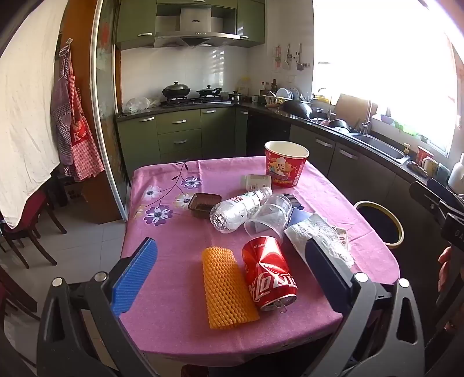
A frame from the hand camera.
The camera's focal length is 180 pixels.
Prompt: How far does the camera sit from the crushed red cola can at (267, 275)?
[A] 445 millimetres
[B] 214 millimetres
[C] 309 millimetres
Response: B

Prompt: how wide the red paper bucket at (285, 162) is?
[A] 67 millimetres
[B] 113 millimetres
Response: B

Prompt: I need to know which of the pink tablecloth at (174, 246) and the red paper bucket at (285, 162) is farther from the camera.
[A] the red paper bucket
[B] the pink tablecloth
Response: A

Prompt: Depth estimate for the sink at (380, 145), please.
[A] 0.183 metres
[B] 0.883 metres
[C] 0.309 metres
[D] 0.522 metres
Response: B

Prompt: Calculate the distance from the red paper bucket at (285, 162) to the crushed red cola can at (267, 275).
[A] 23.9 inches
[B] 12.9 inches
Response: B

